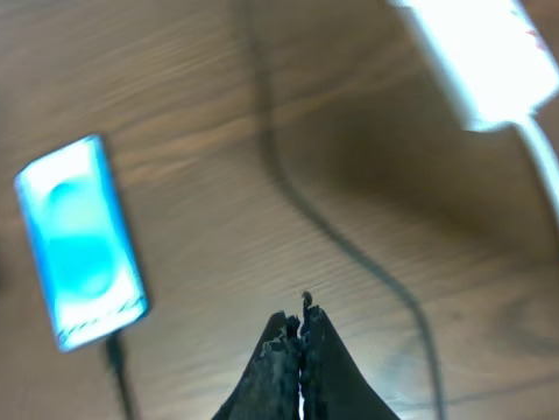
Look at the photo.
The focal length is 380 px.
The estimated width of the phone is 7.8 cm.
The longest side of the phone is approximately 15.8 cm.
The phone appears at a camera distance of 29.4 cm.
